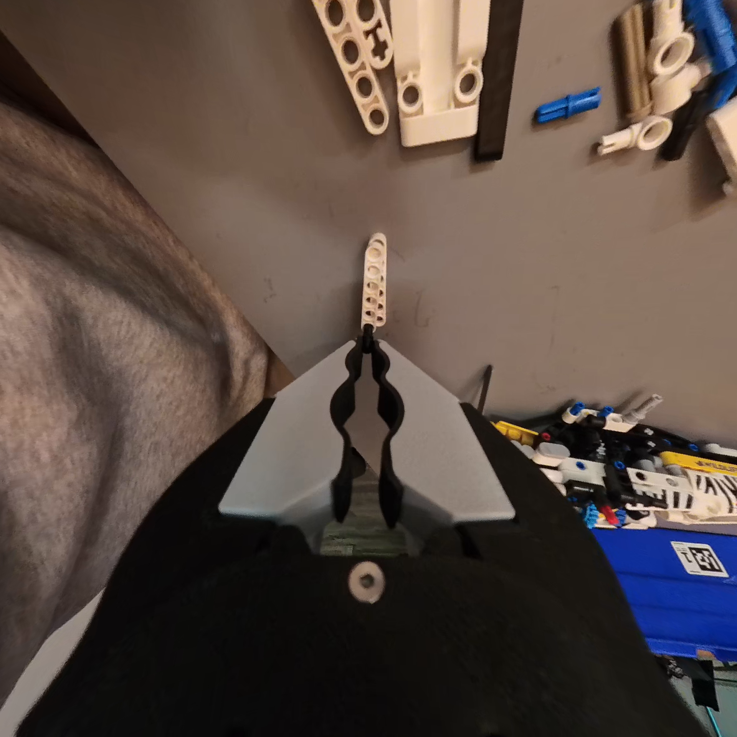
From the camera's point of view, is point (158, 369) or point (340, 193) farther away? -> Point (158, 369)
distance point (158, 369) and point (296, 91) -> 0.159 m
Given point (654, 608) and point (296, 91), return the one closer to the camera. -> Point (296, 91)
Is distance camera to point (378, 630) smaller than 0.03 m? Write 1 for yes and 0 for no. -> 0
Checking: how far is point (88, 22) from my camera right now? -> 0.089 m
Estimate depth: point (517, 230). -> 0.122 m
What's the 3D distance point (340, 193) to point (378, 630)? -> 0.128 m
